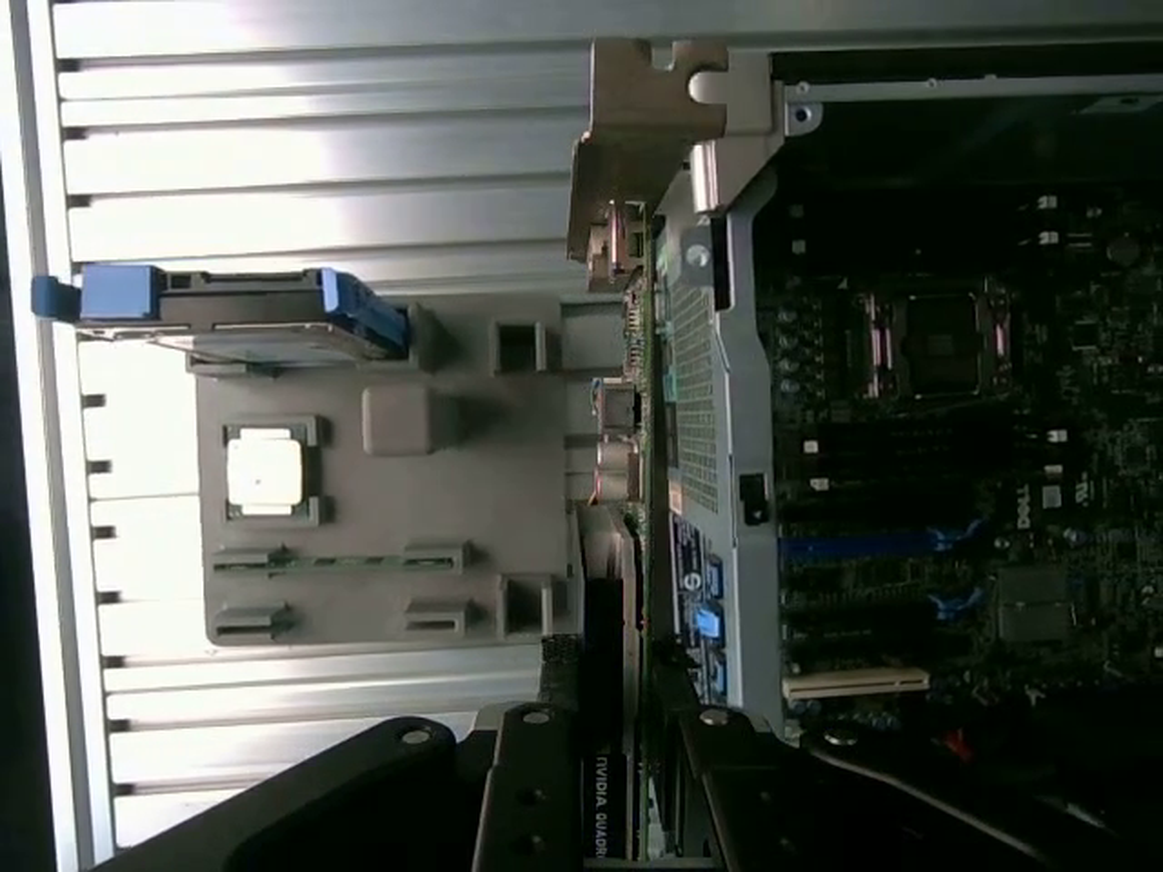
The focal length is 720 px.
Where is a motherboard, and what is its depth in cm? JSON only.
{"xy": [964, 336], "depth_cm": 42.1}
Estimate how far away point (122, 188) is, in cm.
43.1
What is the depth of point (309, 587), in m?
0.430
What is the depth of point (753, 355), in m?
0.275
